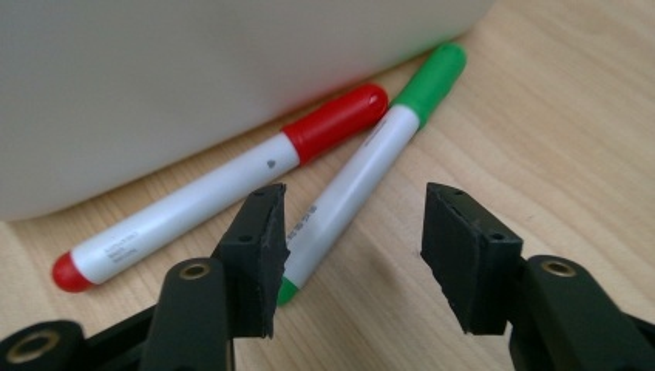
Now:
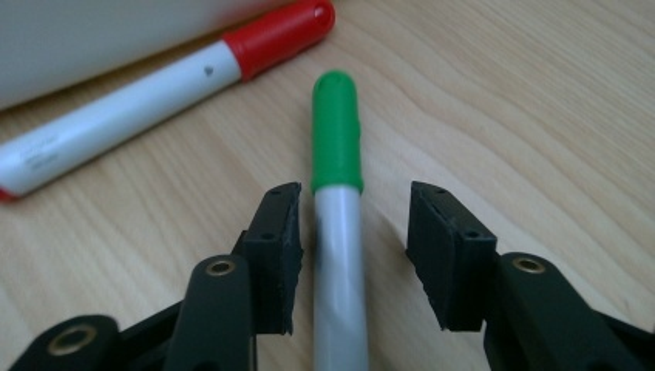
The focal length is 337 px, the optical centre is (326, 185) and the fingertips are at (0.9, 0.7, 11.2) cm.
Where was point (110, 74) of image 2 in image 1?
[180, 164]
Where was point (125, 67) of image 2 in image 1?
[194, 155]
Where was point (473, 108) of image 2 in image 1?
[522, 195]
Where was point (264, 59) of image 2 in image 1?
[321, 147]
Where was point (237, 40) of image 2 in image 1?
[296, 133]
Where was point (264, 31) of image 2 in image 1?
[322, 122]
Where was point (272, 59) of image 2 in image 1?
[328, 146]
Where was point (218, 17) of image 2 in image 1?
[282, 107]
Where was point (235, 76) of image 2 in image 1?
[294, 164]
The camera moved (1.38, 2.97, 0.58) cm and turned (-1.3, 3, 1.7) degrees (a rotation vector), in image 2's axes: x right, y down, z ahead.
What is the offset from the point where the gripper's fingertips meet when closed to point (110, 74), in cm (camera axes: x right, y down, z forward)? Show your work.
Same point in image 1: (180, 164)
Lens distortion: small
With the camera's turn undone = (180, 164) rotated by (1.3, -3, -1.7) degrees = (158, 160)
Shift in y = 160 − 74 = 86 px
Pixels from centre = 160 − 185 = -25 px
Depth = (focal length × move down − pixels from centre × move ahead) ÷ shift = (337 × 2.97 − (-25) × 0.58) ÷ 86 = (1000.89 − (-14.5)) ÷ 86 = 1015.39 ÷ 86 = 11.8 cm
Right of the camera = (x − centre x) × depth ÷ focal length = (110 − 326) × 11.8 ÷ 337 = -7.6 cm
Down from the camera = (y − centre y) × depth ÷ focal length = (74 − 185) × 11.8 ÷ 337 = -3.9 cm
Offset = (right, down, depth) − fingertips = (-7.6, -3.9, 11.8) − (0.9, 0.7, 11.2) = (-8.5, -4.6, 0.6) cm
Between the fingers? no
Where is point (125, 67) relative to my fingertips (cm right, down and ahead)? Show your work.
Same point in image 1: (194, 155)
Lens distortion: small
With the camera's turn undone = (194, 155) rotated by (1.3, -3, -1.7) degrees = (172, 151)
Shift in y = 151 − 67 = 84 px
Pixels from centre = 151 − 185 = -34 px
Depth = (focal length × move down − pixels from centre × move ahead) ÷ shift = (337 × 2.97 − (-34) × 0.58) ÷ 84 = (1000.89 − (-19.72)) ÷ 84 = 1020.61 ÷ 84 = 12.2 cm
Right of the camera = (x − centre x) × depth ÷ focal length = (125 − 326) × 12.2 ÷ 337 = -7.3 cm
Down from the camera = (y − centre y) × depth ÷ focal length = (67 − 185) × 12.2 ÷ 337 = -4.3 cm
Offset = (right, down, depth) − fingertips = (-7.3, -4.3, 12.2) − (0.9, 0.7, 11.2) = (-8.2, -5.0, 1.0) cm
Between the fingers? no
